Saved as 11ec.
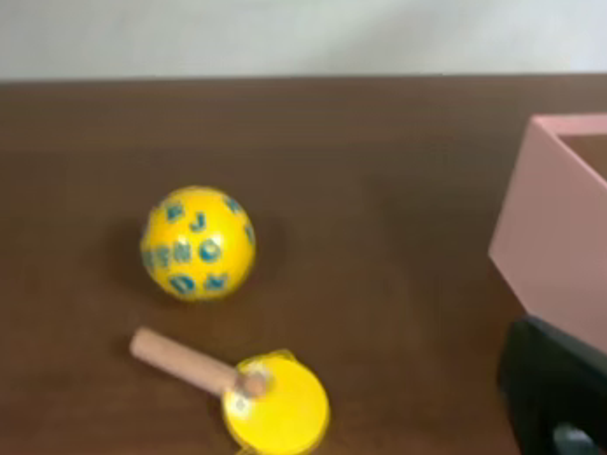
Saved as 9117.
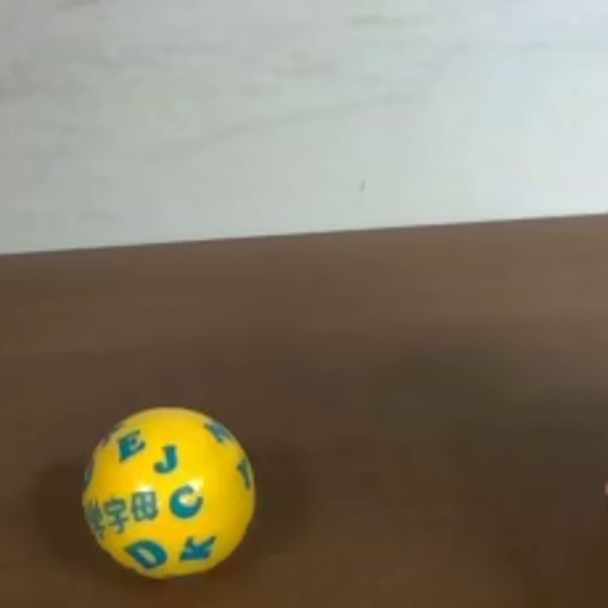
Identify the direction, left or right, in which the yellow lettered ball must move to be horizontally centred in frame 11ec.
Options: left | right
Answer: right
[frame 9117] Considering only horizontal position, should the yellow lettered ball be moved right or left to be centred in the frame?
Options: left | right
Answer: right
